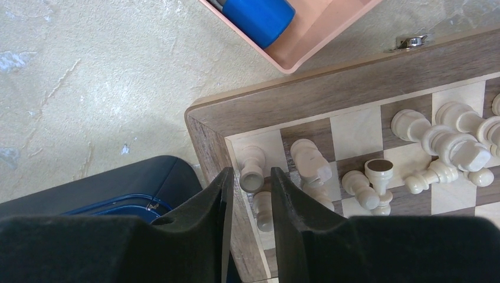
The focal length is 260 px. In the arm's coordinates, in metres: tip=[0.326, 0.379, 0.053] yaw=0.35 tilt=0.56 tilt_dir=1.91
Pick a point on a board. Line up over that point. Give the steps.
Board: pixel (332, 106)
Spot straight below the gripper: (251, 171)
Offset right in the image ≈ 0.047 m
Offset up in the image ≈ 0.036 m
Image right, in the arm's axes = (cos(yaw), sin(yaw)) = (cos(0.35), sin(0.35)) = (0.939, 0.343)
Image up, in the arm's axes = (-sin(yaw), cos(yaw)) = (-0.343, 0.939)
Move = offset right × image right + offset up × image up = 0.047 × (0.939, 0.343) + 0.036 × (-0.343, 0.939) = (0.032, 0.050) m
New position = tip + move = (0.326, 0.379) + (0.032, 0.050) = (0.358, 0.429) m
Distance to move = √(0.032² + 0.050²) = 0.059 m
Lined up before moving (within 0.02 m)? 0.059 ≥ 0.02, so no
